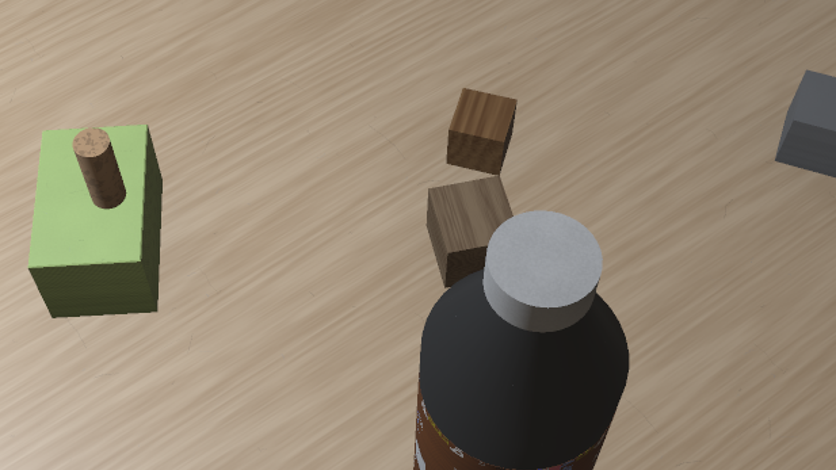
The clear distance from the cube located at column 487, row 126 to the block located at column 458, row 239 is 2.0 cm.
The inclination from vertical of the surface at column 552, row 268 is 90°.
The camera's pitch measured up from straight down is 33°.
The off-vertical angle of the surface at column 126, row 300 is 0°.
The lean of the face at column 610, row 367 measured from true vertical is 28°.
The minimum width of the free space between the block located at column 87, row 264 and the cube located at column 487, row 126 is 12.9 cm.
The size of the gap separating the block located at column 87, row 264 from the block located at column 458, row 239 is 11.8 cm.
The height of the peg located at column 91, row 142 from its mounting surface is 3.5 cm.
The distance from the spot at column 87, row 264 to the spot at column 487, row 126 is 18.2 cm.
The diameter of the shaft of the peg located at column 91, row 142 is 1.4 cm.
